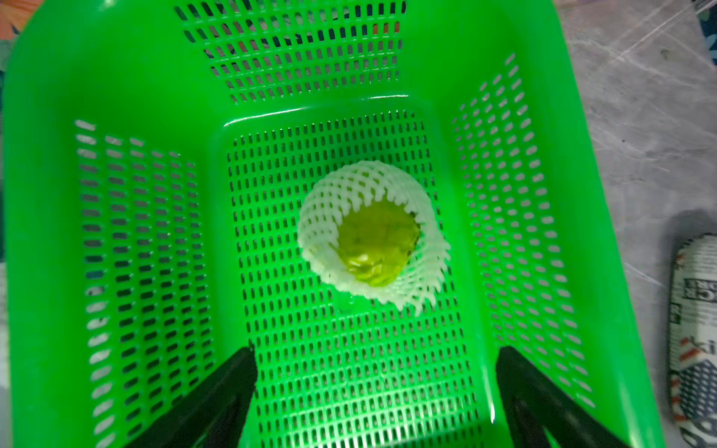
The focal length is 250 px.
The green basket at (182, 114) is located 8 in from the end effector's fingertips.
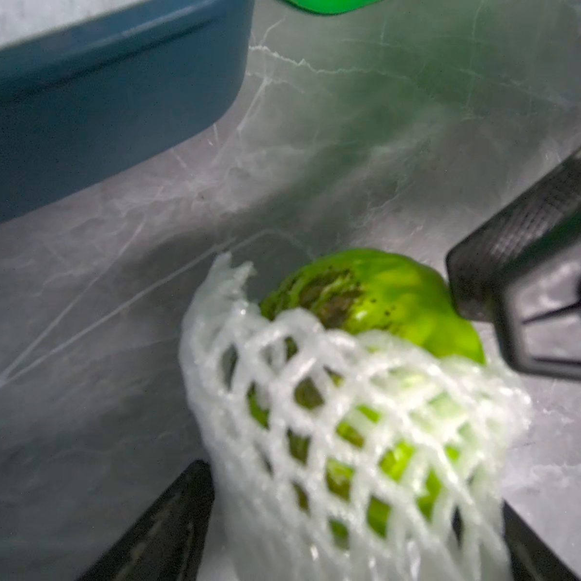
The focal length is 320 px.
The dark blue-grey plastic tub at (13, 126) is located 4 in from the end effector's fingertips.
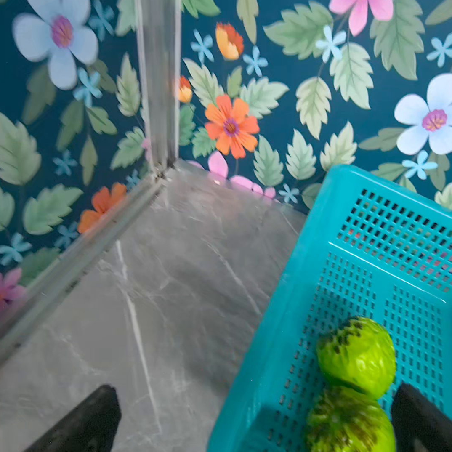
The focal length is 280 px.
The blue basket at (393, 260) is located 14 in from the end effector's fingertips.
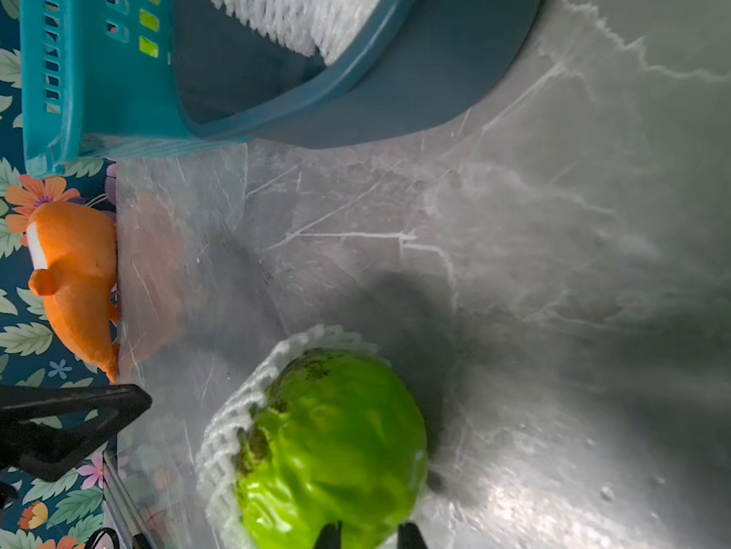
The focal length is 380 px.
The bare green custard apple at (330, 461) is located 1 in from the end effector's fingertips.
